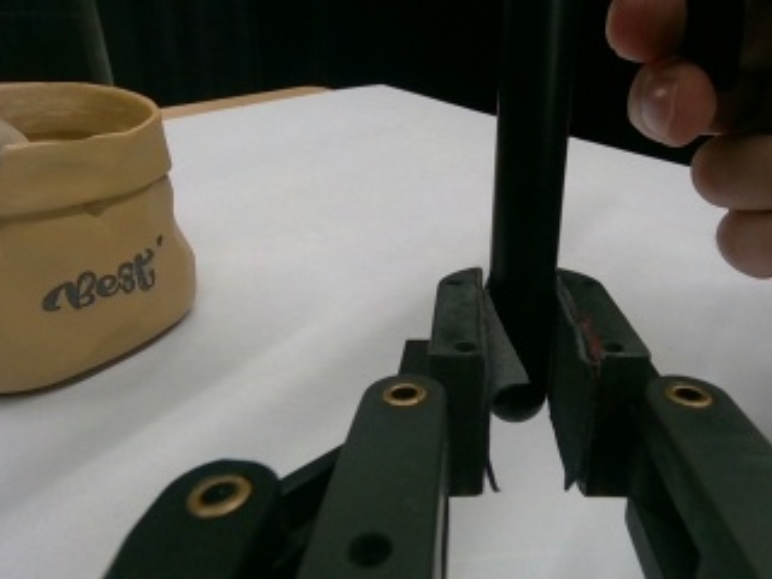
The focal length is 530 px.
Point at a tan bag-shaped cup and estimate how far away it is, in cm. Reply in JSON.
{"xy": [59, 242], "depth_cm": 14.7}
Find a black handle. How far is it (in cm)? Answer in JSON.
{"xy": [531, 182], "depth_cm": 7.6}
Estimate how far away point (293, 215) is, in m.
0.291
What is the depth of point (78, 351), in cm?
16.3
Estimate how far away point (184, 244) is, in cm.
19.2
